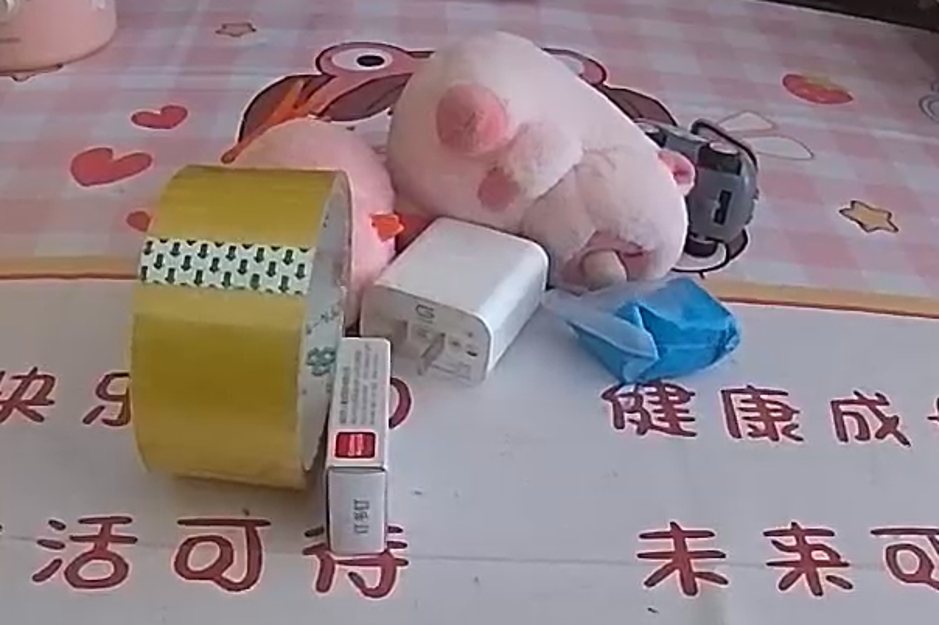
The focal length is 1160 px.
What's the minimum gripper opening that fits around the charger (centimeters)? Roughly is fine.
4 centimetres.
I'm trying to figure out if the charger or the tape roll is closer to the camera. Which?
The tape roll.
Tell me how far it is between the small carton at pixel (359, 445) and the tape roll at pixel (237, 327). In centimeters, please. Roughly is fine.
4 centimetres.
